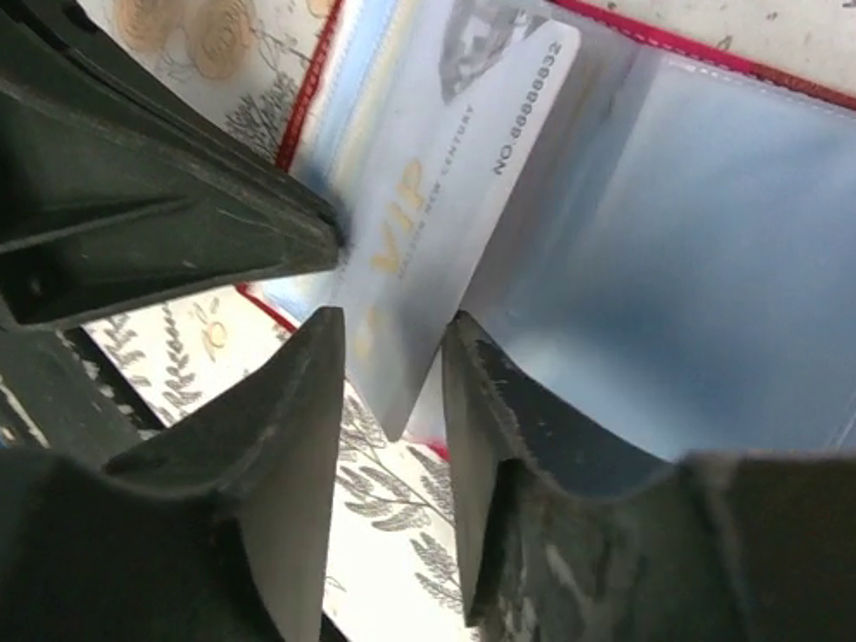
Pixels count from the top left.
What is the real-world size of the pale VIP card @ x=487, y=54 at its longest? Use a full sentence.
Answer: The overall length of the pale VIP card @ x=487, y=54 works out to 91 millimeters.
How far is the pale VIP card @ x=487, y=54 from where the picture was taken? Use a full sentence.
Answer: From where the picture was taken, the pale VIP card @ x=487, y=54 is about 152 millimeters away.
